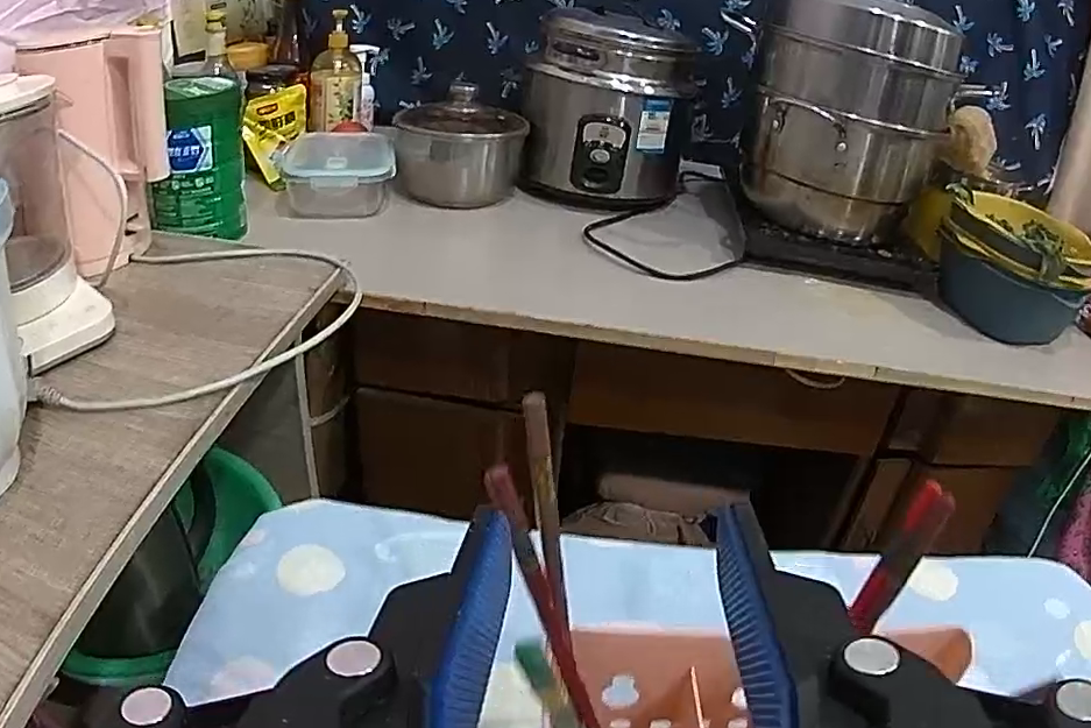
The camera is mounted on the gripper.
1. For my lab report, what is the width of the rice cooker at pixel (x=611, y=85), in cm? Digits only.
23
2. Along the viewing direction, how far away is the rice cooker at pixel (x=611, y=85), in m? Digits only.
0.91
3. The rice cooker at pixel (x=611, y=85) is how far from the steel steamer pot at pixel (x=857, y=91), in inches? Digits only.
13
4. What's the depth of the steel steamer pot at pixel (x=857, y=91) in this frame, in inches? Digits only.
31
